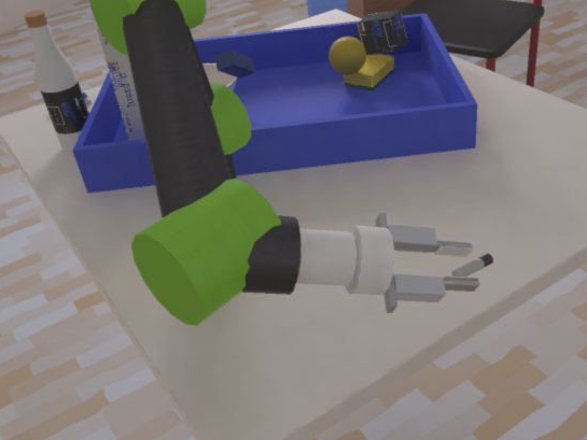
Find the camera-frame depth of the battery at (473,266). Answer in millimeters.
Around 618 millimetres.

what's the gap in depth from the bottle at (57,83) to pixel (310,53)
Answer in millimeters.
Depth difference is 254 millimetres.

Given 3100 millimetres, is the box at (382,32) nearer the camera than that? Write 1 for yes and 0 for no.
1

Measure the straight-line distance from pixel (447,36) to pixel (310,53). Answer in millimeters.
Straight line: 877 millimetres.

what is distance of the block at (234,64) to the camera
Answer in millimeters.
Roughly 1147 millimetres from the viewpoint.

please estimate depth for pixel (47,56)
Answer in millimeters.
Around 1077 millimetres.

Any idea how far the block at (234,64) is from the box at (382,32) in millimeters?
That's roughly 290 millimetres.

